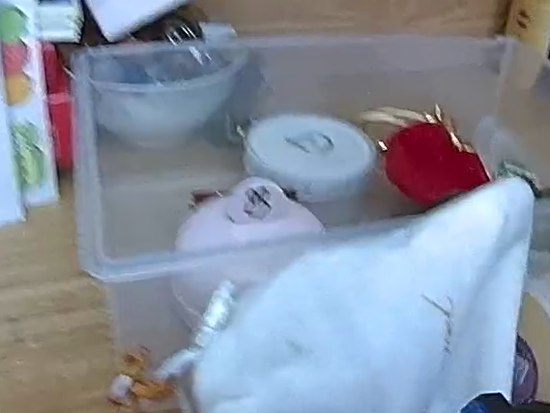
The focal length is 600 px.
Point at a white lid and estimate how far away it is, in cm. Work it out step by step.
Location: (319, 159)
Endpoints: (245, 158), (376, 158)
Size in pixels = 376 - 245 = 131 px
True size ~ 6.4 cm
Depth = focal length * true size / size in pixels = 600 * 6.4 / 131 = 29.3 cm
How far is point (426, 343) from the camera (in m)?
0.137
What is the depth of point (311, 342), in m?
0.138
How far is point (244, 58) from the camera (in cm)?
28.5
